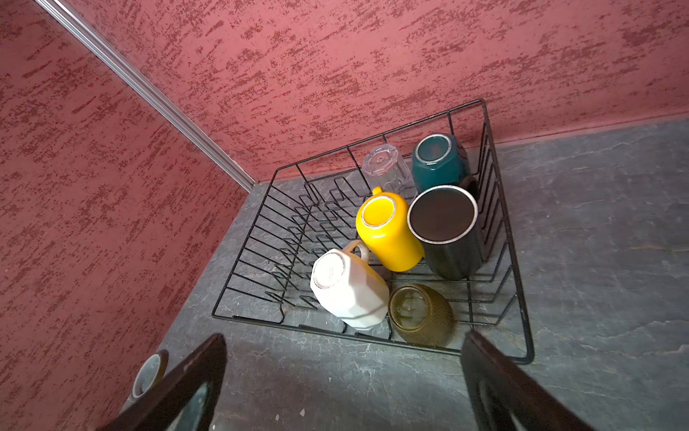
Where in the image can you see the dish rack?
[284,239]

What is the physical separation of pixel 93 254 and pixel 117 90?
1.322ft

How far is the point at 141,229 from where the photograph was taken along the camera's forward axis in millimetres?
673

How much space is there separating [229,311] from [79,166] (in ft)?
1.592

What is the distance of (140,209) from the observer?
67.3 cm

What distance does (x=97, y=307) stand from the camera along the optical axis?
596mm

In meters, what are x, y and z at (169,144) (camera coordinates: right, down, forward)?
(-0.517, -0.184, 0.735)

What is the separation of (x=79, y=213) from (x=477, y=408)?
32.84 inches

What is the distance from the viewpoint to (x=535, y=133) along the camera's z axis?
0.431 metres

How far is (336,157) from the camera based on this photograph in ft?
2.166

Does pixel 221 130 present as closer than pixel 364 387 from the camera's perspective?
No

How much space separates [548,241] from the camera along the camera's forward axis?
1.066 feet

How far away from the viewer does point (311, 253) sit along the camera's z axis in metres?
0.532

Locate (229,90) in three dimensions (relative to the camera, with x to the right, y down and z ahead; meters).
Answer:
(-0.274, -0.274, 0.596)

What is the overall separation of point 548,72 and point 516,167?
0.434 ft

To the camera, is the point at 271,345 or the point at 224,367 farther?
the point at 271,345

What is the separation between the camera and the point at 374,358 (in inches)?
13.98

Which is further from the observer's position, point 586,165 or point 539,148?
point 539,148
